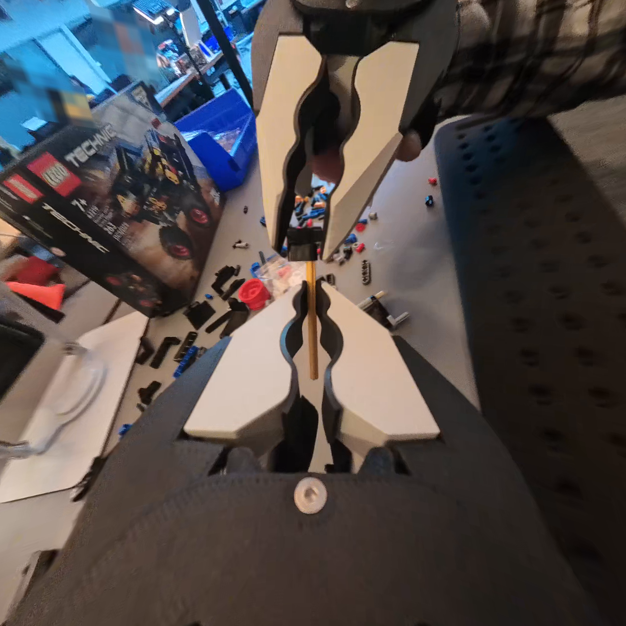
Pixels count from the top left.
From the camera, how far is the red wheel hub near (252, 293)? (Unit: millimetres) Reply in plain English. The z-distance from the camera to the red wheel hub near (252, 293) is 296 millimeters.
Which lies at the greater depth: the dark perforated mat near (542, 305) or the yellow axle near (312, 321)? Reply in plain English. Given the dark perforated mat near (542, 305) and the yellow axle near (312, 321), the farther one from the lens is the dark perforated mat.
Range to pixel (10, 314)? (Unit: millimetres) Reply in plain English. The z-distance from the camera to pixel (10, 314) is 2517 millimeters.
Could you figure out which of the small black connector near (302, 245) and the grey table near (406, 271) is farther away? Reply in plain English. From the camera's viewpoint, the farther of the small black connector near (302, 245) and the grey table near (406, 271) is the grey table.
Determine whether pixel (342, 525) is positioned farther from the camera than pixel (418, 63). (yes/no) No
